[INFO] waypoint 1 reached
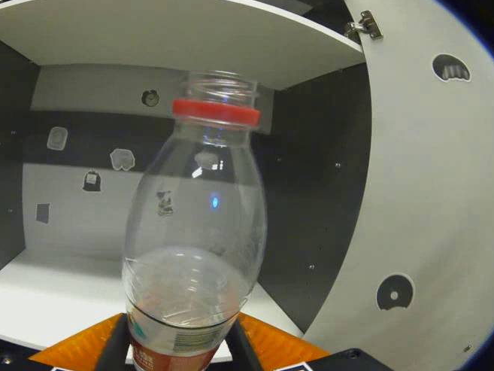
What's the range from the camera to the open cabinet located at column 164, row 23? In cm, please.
approx. 23.2 cm
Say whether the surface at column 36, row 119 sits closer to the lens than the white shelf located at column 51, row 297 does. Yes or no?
no
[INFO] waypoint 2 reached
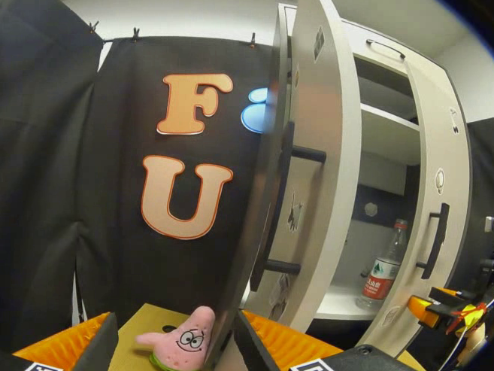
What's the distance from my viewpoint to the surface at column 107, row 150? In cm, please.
approx. 81.4 cm
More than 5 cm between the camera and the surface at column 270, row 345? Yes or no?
yes
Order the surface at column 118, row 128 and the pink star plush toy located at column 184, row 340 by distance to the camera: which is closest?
the pink star plush toy located at column 184, row 340
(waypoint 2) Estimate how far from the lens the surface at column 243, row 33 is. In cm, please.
approx. 97.0 cm
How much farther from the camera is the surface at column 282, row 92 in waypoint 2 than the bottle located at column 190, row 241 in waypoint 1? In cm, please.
33.6 cm
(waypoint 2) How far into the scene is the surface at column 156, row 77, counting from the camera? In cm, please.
approx. 89.5 cm
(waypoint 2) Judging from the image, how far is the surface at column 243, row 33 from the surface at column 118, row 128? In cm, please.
approx. 80.1 cm
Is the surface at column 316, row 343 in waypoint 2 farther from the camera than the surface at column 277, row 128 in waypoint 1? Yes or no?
no
